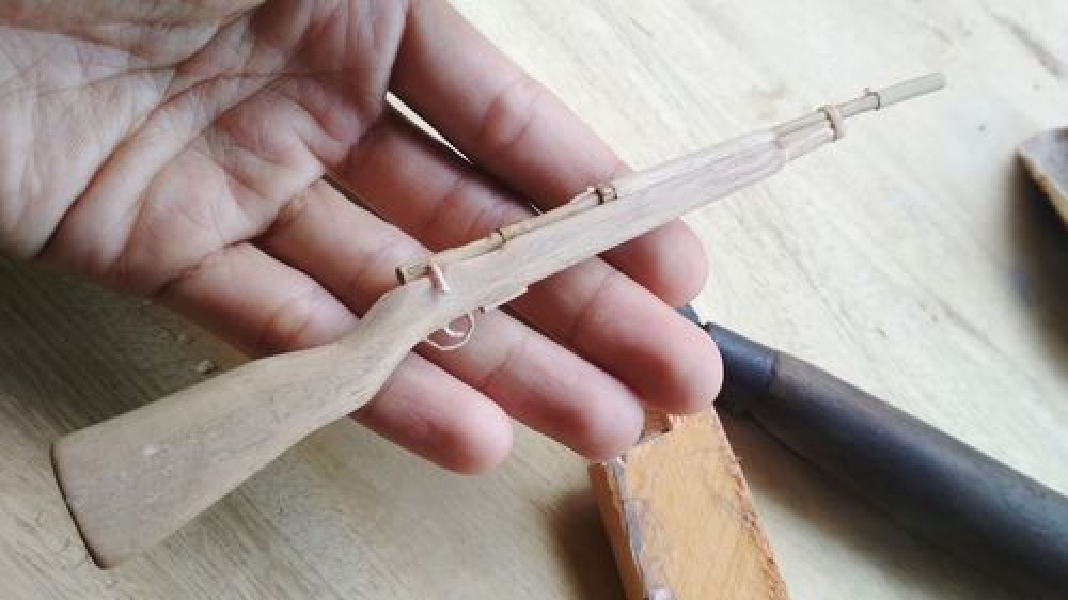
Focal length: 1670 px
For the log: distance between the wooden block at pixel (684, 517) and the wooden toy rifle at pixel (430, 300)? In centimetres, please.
7.3 cm.
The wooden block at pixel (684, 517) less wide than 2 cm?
No.
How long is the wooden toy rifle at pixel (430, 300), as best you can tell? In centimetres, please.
17.2 cm.
